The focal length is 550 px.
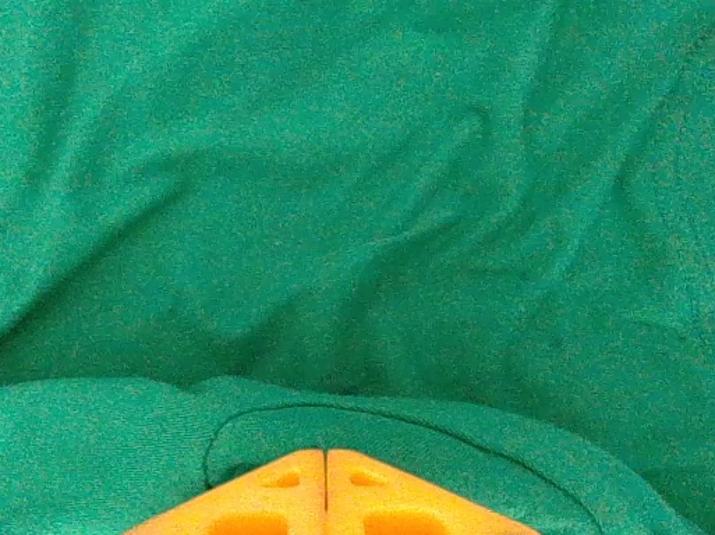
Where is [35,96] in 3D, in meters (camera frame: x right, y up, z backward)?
(-0.128, 0.068, -0.209)

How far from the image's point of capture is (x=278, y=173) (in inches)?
8.12

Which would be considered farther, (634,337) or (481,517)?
(634,337)

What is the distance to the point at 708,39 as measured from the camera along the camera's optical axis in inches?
7.98

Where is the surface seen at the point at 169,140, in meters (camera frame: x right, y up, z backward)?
(-0.073, 0.049, -0.207)

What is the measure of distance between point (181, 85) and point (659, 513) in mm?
215

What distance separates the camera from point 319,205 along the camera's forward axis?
0.206m

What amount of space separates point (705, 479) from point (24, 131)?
0.934 feet

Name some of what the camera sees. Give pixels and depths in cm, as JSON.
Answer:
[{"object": "cloth", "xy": [296, 149], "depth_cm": 20.6}]

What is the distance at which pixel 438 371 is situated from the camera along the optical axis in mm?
202

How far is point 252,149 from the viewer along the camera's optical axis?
0.678ft

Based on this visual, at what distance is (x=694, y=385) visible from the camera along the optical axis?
0.200m

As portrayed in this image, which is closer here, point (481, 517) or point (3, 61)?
point (481, 517)

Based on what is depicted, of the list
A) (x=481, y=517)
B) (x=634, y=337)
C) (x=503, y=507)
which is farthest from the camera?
(x=634, y=337)

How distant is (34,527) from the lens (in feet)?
0.454

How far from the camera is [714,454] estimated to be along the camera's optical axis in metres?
0.198

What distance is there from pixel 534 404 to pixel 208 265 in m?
0.131

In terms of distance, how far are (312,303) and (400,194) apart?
0.052 m
